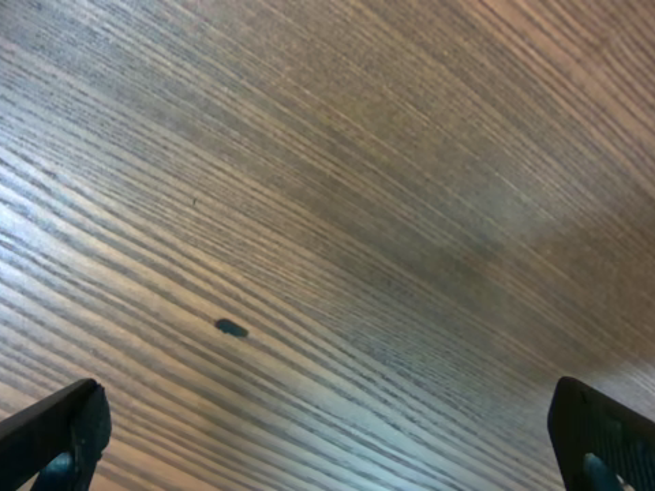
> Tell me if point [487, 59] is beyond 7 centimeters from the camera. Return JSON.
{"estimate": true}
